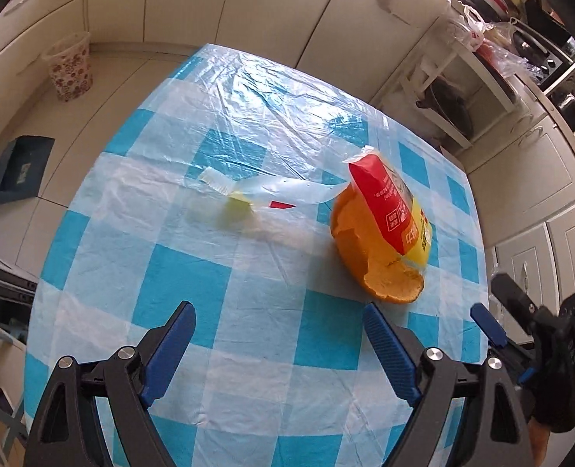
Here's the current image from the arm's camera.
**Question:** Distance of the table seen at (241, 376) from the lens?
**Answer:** The picture puts the table seen at (241, 376) at a depth of 5.2 inches.

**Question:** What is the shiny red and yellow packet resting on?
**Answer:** The orange-brown curved object

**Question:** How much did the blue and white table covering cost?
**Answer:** The photo can't tell us what the table covering cost.

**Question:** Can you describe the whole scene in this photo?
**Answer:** A table covered with a shiny blue and white sheet stands in a room with a tiled floor and pale cabinets. On it are an orange-brown curved object, a shiny red and yellow packet and a mostly clear or white wrapper. Dark gripper fingers reach in from the bottom of the view.

